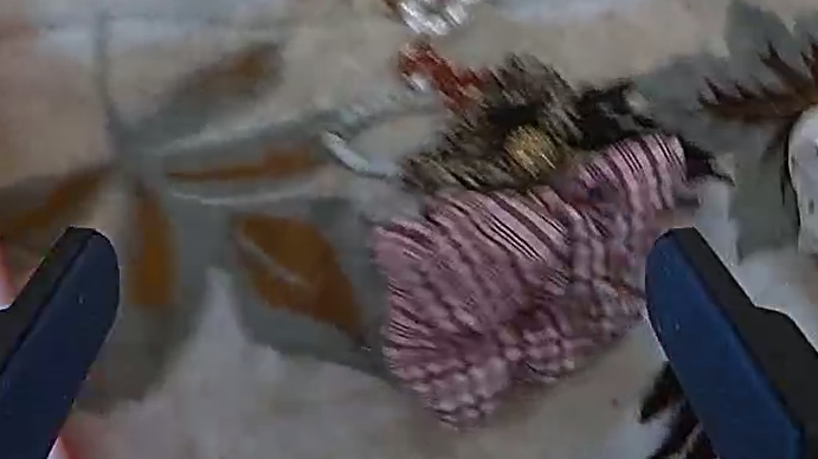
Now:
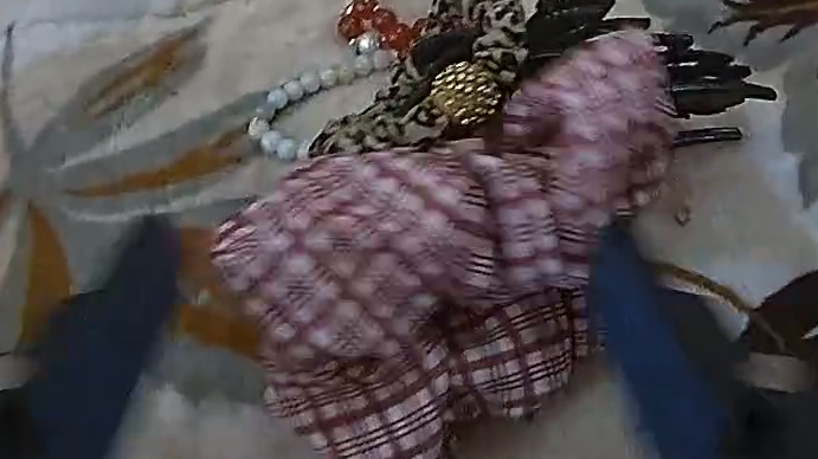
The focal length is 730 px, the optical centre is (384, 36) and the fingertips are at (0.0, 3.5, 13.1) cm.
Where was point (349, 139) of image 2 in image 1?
[450, 173]
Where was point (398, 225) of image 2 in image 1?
[519, 248]
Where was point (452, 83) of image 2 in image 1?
[524, 142]
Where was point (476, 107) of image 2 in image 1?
[540, 163]
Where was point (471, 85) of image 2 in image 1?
[538, 146]
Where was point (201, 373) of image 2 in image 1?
[294, 335]
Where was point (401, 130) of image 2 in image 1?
[485, 172]
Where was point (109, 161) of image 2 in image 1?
[204, 152]
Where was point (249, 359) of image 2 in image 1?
[330, 327]
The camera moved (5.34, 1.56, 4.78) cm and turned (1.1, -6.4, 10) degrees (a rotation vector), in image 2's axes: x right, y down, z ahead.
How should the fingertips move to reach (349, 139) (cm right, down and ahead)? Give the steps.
In image 1: (450, 173)
Lens distortion: small
Corrected for the turn = (450, 173) rotated by (-1.1, 6.4, -10) degrees = (558, 169)
Disparity in x = 558 − 349 = 209 px
Pixels from centre = 558 − 384 = 174 px
Depth = (focal length × move right − pixels from centre × move ahead) ÷ disparity = (730 × 5.34 − 174 × 4.78) ÷ 209 = (3898.2 − 831.72) ÷ 209 = 3066.48 ÷ 209 = 14.7 cm
Right of the camera = (x − centre x) × depth ÷ focal length = (349 − 384) × 14.7 ÷ 730 = -0.7 cm
Down from the camera = (y − centre y) × depth ÷ focal length = (139 − 36) × 14.7 ÷ 730 = 2.1 cm
Offset = (right, down, depth) − fingertips = (-0.7, 2.1, 14.7) − (0.0, 3.5, 13.1) = (-0.7, -1.4, 1.6) cm
Would closing now pinch that exact spot? no
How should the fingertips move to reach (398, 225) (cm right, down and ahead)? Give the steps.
In image 1: (519, 248)
Lens distortion: small
Corrected for the turn = (519, 248) rotated by (-1.1, 6.4, -10) degrees = (644, 235)
Disparity in x = 644 − 398 = 246 px
Pixels from centre = 644 − 384 = 260 px
Depth = (focal length × move right − pixels from centre × move ahead) ÷ disparity = (730 × 5.34 − 260 × 4.78) ÷ 246 = (3898.2 − 1242.8) ÷ 246 = 2655.4 ÷ 246 = 10.8 cm
Right of the camera = (x − centre x) × depth ÷ focal length = (398 − 384) × 10.8 ÷ 730 = 0.2 cm
Down from the camera = (y − centre y) × depth ÷ focal length = (225 − 36) × 10.8 ÷ 730 = 2.8 cm
Offset = (right, down, depth) − fingertips = (0.2, 2.8, 10.8) − (0.0, 3.5, 13.1) = (0.2, -0.7, -2.3) cm
Would closing now pinch that exact spot? maybe
